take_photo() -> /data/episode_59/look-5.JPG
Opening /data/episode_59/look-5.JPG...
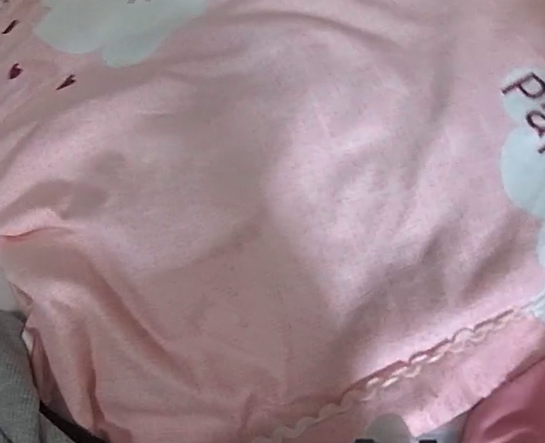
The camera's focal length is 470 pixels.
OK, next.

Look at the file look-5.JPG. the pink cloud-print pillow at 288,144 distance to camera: 234 mm
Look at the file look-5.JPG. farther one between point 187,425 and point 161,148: point 161,148
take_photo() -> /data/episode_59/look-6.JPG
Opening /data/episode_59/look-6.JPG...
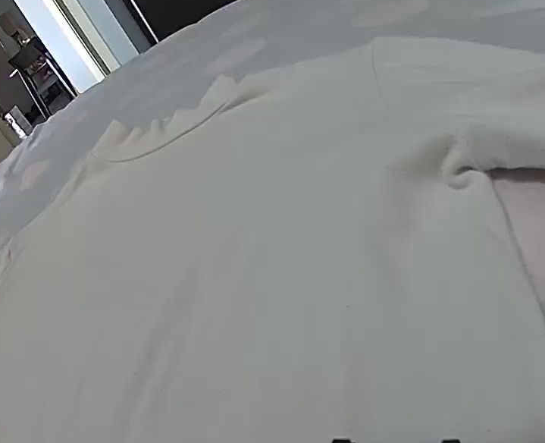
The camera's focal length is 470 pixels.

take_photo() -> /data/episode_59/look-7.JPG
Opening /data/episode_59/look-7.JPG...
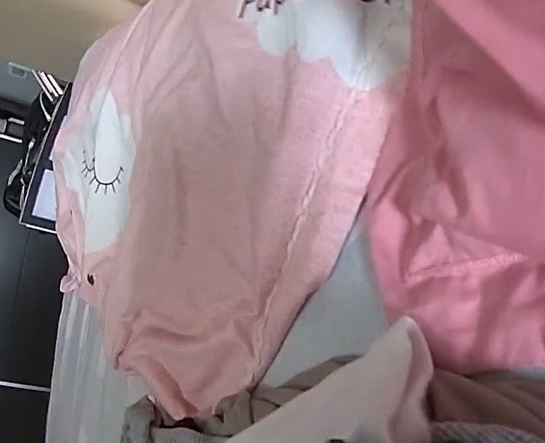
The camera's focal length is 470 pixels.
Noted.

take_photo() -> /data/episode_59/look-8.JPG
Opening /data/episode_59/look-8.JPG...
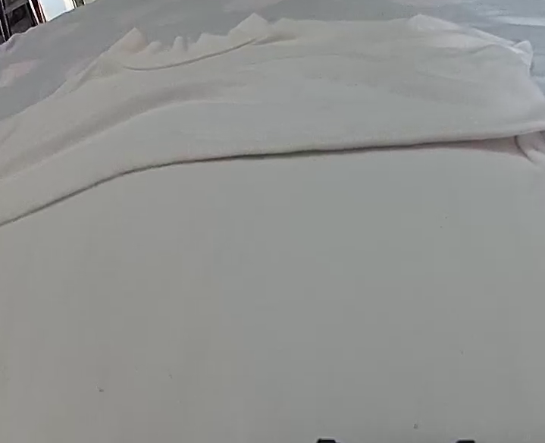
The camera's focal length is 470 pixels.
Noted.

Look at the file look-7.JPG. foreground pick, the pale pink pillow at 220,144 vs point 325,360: point 325,360
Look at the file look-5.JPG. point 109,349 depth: 207 mm
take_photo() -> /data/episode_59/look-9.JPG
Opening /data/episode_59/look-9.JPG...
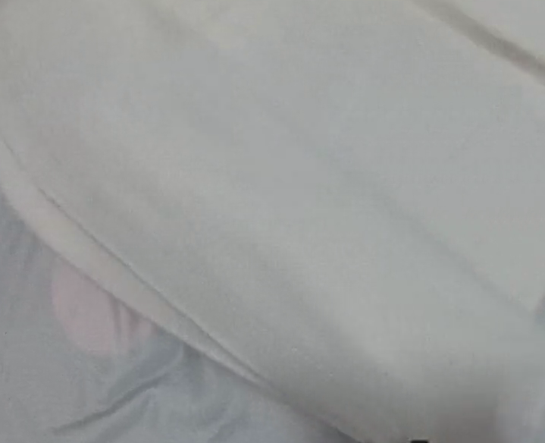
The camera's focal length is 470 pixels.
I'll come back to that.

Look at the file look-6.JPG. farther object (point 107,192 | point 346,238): point 107,192
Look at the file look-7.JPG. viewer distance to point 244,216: 271 mm
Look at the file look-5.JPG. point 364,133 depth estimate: 232 mm
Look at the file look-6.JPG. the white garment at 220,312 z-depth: 194 mm
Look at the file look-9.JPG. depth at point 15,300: 200 mm
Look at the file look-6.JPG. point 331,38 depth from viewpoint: 394 mm
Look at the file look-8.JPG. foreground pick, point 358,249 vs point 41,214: point 358,249
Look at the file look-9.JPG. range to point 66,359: 186 mm
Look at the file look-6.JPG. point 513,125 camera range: 164 mm
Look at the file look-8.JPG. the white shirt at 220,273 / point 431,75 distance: 178 mm
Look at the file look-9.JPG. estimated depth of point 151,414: 175 mm
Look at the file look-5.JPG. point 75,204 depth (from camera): 239 mm
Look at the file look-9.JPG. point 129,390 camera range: 179 mm
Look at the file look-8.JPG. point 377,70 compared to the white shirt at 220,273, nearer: the white shirt at 220,273
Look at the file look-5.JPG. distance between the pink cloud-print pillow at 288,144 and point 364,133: 38 mm
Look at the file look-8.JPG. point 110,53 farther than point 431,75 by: 130 mm
